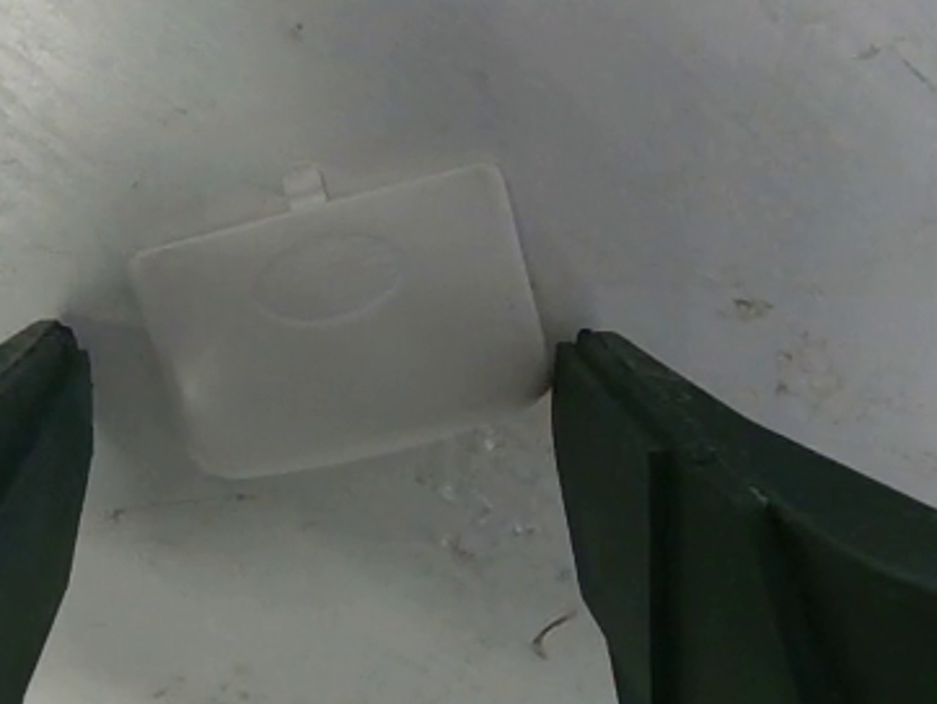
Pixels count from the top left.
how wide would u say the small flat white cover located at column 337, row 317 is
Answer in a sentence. To fit around the small flat white cover located at column 337, row 317, the fingers should spread 51 mm.
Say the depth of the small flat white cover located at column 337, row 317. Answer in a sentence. Along the camera's viewing axis, the small flat white cover located at column 337, row 317 is 149 mm out.
